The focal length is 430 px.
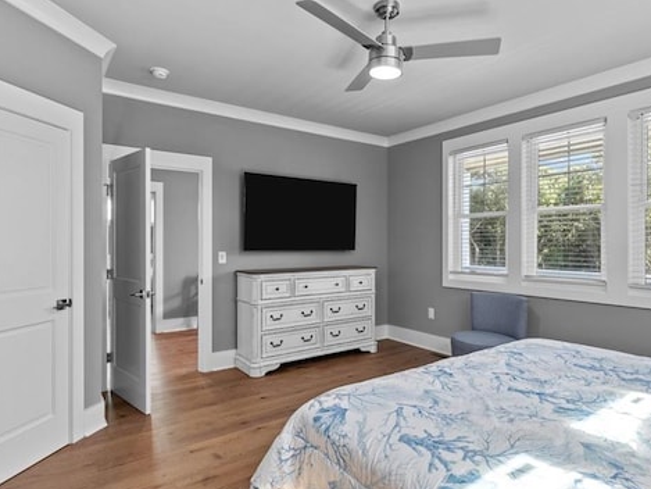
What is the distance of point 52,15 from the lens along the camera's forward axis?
8.66 ft

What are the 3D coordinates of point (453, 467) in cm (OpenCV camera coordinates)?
(35, 61, 118)

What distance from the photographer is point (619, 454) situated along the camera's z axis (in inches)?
46.7

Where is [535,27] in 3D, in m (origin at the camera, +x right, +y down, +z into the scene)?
(1.32, -1.37, 2.60)

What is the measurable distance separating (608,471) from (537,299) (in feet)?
9.76

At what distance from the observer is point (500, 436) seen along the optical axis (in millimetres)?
1328

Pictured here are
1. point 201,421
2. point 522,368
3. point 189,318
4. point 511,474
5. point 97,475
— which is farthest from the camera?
point 189,318

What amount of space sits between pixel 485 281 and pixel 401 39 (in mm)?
2556

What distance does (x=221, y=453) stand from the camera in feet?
8.75

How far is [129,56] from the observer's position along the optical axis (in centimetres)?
326

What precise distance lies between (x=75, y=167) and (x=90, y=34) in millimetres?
861

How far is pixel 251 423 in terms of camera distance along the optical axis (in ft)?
10.2

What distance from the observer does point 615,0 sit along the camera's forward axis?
2.28 metres

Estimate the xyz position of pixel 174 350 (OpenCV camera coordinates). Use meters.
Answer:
(-1.76, 1.25, 5.27)

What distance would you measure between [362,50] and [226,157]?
196 cm

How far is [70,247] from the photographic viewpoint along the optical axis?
2860 millimetres

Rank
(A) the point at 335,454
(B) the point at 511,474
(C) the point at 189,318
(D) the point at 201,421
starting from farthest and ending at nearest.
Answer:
1. (C) the point at 189,318
2. (D) the point at 201,421
3. (A) the point at 335,454
4. (B) the point at 511,474

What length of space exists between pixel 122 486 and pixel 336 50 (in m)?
2.93

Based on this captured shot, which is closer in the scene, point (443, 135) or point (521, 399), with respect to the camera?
point (521, 399)

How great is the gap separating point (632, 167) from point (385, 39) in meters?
2.27

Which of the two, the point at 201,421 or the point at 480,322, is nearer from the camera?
the point at 201,421

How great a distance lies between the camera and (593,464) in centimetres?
114

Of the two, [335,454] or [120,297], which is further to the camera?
[120,297]
